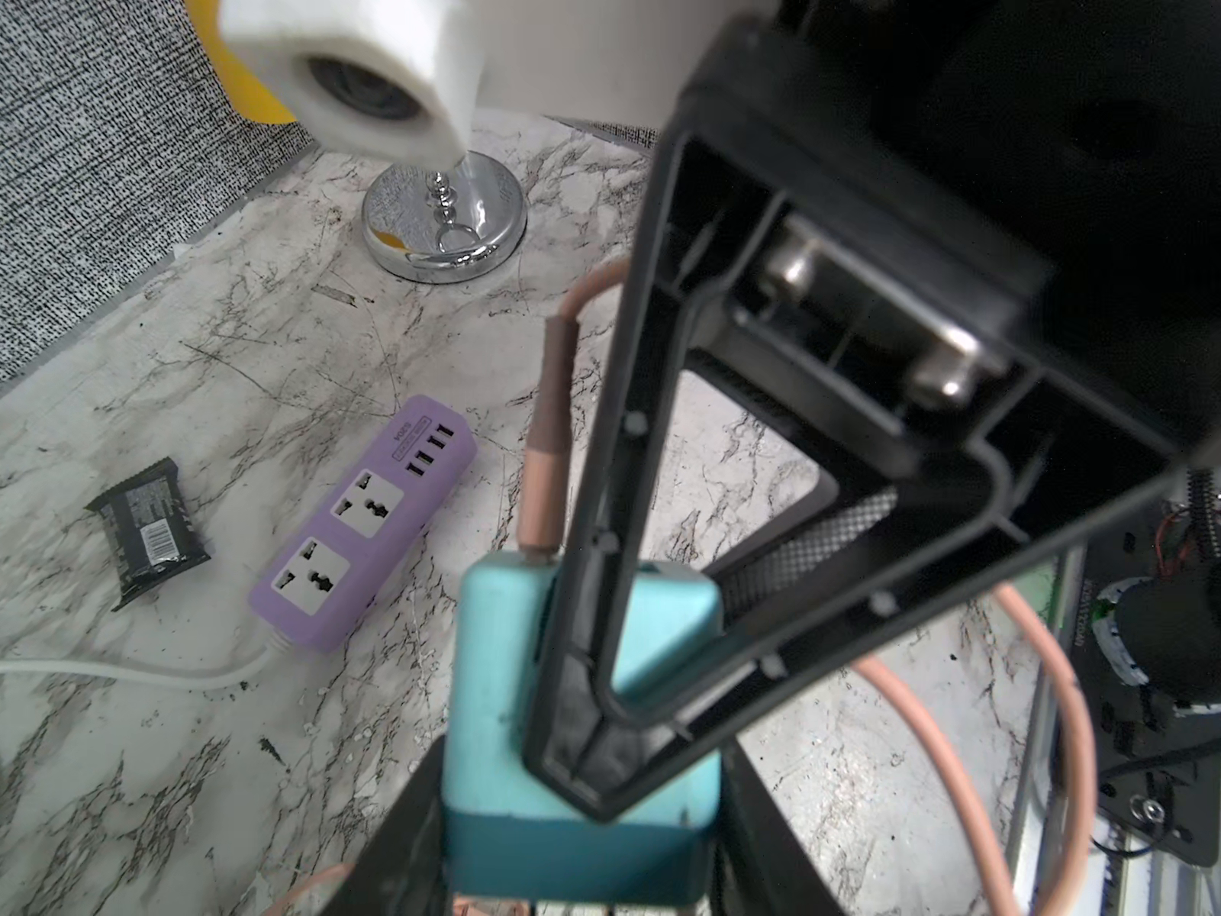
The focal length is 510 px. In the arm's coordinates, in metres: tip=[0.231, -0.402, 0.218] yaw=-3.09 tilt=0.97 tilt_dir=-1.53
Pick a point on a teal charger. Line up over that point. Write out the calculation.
Teal charger: pixel (523, 847)
Spot straight below the gripper: (568, 756)
Gap right in the image ~ -0.007 m
Gap up in the image ~ -0.011 m
Image right, in the arm's axes = (cos(yaw), sin(yaw)) = (cos(-3.09), sin(-3.09)) = (-0.999, -0.052)
Image up, in the arm's axes = (-sin(yaw), cos(yaw)) = (0.052, -0.999)
Move = gap right * image right + gap up * image up = -0.007 * (-0.999, -0.052) + (-0.011) * (0.052, -0.999) = (0.006, 0.011) m
Goal = tip + move = (0.231, -0.402) + (0.006, 0.011) = (0.237, -0.391) m
Length of the move = sqrt(0.006**2 + 0.011**2) = 0.013 m
Lined up already (within 0.02 m)? 0.013 < 0.02, so yes
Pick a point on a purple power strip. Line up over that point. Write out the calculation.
Purple power strip: pixel (314, 593)
Spot straight below the gripper: (568, 756)
Gap right in the image ~ -0.138 m
Gap up in the image ~ 0.079 m
Image right, in the arm's axes = (cos(yaw), sin(yaw)) = (cos(-3.09), sin(-3.09)) = (-0.999, -0.052)
Image up, in the arm's axes = (-sin(yaw), cos(yaw)) = (0.052, -0.999)
Move = gap right * image right + gap up * image up = -0.138 * (-0.999, -0.052) + 0.079 * (0.052, -0.999) = (0.142, -0.072) m
Goal = tip + move = (0.231, -0.402) + (0.142, -0.072) = (0.373, -0.474) m
Length of the move = sqrt(0.142**2 + (-0.072)**2) = 0.159 m
Lined up already (within 0.02 m)? 0.159 >= 0.02, so no
